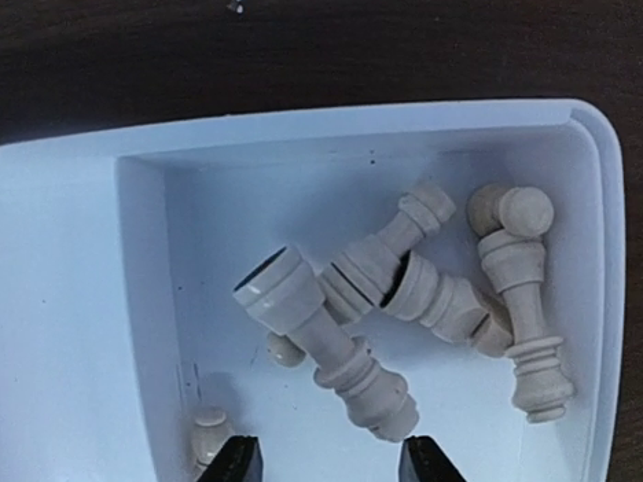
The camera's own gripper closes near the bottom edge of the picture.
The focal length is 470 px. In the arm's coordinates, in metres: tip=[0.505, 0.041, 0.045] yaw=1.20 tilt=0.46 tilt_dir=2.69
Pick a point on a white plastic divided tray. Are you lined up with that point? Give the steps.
White plastic divided tray: at (58, 312)
Spot straight below the gripper: (326, 412)
Error right in the image: about -0.077 m
Error up in the image: about 0.028 m
Image right, in the arm's axes = (cos(yaw), sin(yaw)) = (cos(1.20), sin(1.20)) = (0.362, 0.932)
Image up, in the arm's axes = (-sin(yaw), cos(yaw)) = (-0.932, 0.362)
Move = error right * image right + error up * image up = -0.077 * (0.362, 0.932) + 0.028 * (-0.932, 0.362) = (-0.054, -0.062) m
Target = tip + move = (0.505, 0.041) + (-0.054, -0.062) = (0.451, -0.021) m
Length of the move = sqrt((-0.054)^2 + (-0.062)^2) = 0.082 m
Lined up (within 0.02 m)? 0.082 >= 0.02, so no
